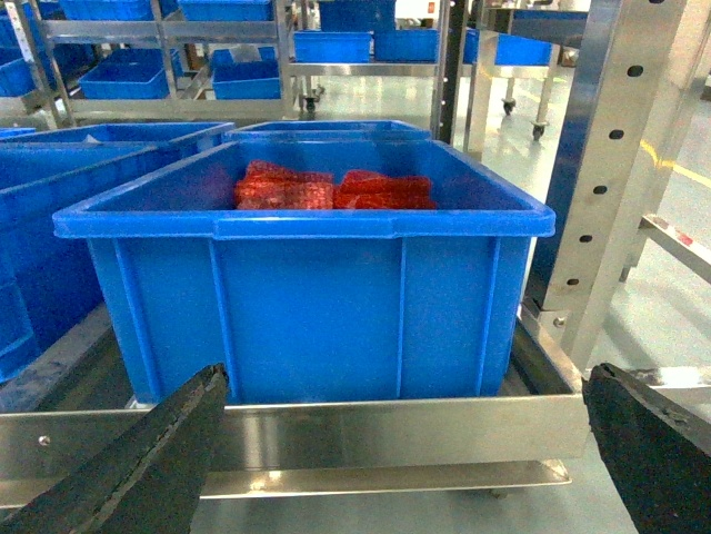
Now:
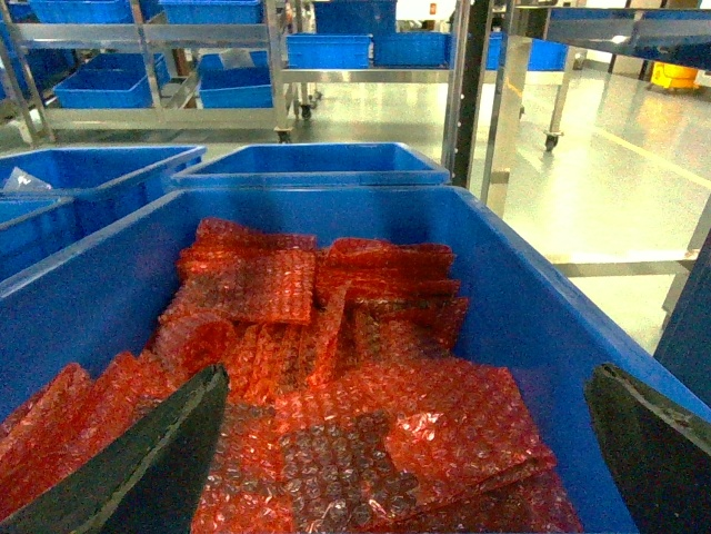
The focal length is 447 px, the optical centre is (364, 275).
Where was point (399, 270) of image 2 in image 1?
[392, 194]
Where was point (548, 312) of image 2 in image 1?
[476, 186]
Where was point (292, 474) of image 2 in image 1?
hidden
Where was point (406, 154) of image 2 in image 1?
[400, 125]
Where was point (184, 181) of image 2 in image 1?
[236, 136]
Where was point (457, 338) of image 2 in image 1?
hidden
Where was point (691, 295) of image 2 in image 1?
[556, 174]
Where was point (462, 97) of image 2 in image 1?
[445, 79]
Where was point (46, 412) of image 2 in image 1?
hidden
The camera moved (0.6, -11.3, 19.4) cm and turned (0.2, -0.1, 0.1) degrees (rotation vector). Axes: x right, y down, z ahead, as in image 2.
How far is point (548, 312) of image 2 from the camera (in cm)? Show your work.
In image 1: (476, 186)
Lens distortion: small
Corrected for the turn = (476, 186) rotated by (-0.2, 0.1, -0.1) degrees = (477, 187)
Shift in y = 187 − 312 = -125 px
Pixels from centre = 187 − 275 = -88 px
Depth = (focal length × move down − pixels from centre × move ahead) ÷ shift = (447 × (-11.3) − (-88) × 19.4) ÷ (-125) = (-5051.1 − (-1707.2)) ÷ (-125) = -3343.9 ÷ (-125) = 26.8 cm
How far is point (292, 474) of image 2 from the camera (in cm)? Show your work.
In image 1: hidden, so can't triangulate
Estimated depth ≈ 23.1 cm
